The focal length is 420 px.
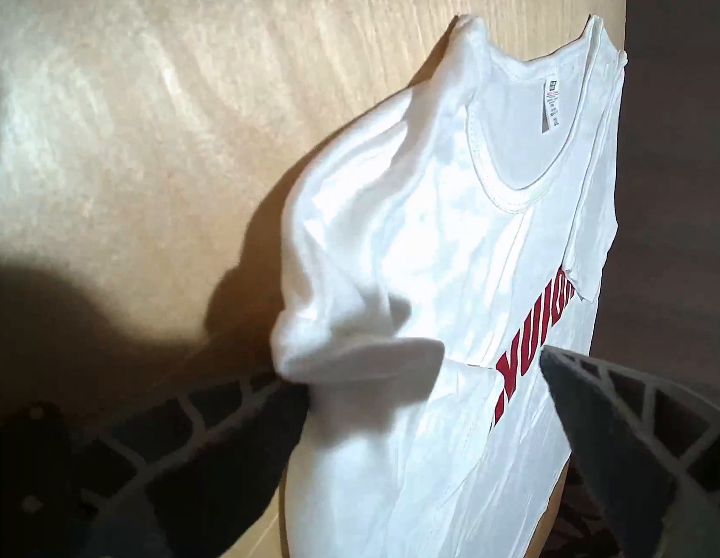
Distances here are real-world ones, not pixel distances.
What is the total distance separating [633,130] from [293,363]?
3.294ft

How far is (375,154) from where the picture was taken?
0.374 feet

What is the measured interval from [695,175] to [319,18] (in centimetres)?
101.2

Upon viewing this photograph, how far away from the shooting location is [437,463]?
0.659ft

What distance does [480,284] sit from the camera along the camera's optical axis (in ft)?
0.645

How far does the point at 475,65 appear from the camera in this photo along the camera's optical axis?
13.5 centimetres

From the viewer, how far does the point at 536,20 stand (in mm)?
183

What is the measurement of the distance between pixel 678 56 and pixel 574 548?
1.448 metres

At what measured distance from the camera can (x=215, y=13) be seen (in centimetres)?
7.5

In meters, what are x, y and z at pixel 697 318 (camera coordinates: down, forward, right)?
(0.116, 0.904, 0.850)

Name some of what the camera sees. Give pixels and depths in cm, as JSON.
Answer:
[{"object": "cloth", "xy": [410, 233], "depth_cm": 14.0}]

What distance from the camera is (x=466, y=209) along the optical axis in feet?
0.551

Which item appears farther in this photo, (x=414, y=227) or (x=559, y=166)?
(x=559, y=166)

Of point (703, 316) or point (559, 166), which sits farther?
point (703, 316)

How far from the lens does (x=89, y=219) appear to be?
71mm

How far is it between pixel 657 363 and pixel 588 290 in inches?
34.94

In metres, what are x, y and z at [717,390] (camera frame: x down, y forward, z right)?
(0.327, 0.952, 0.967)

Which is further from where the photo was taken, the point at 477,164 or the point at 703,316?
the point at 703,316
